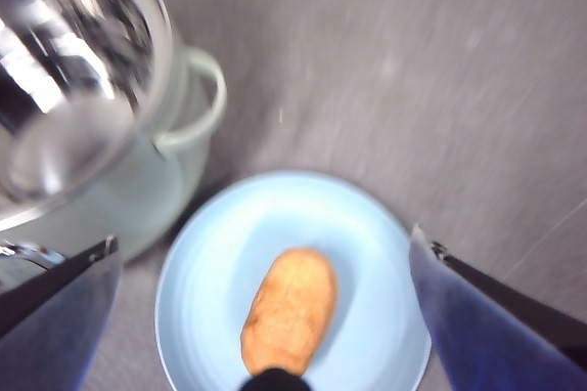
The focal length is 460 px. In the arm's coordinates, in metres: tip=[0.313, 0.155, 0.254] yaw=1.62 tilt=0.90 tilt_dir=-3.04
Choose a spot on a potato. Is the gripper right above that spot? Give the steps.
Potato: pixel (290, 309)
Spot straight below the gripper: (283, 347)
Offset right in the image ≈ 0.005 m
Offset up in the image ≈ 0.022 m
Image right, in the arm's axes = (cos(yaw), sin(yaw)) = (cos(1.62), sin(1.62)) = (-0.049, 0.999)
Image up, in the arm's axes = (-sin(yaw), cos(yaw)) = (-0.999, -0.049)
Move = offset right × image right + offset up × image up = 0.005 × (-0.049, 0.999) + 0.022 × (-0.999, -0.049) = (-0.022, 0.004) m
Goal = tip + move = (0.313, 0.155) + (-0.022, 0.004) = (0.291, 0.159) m
Length of the move = √((-0.022)² + 0.004²) = 0.022 m
Lined up (within 0.02 m)? 0.022 ≥ 0.02, so no
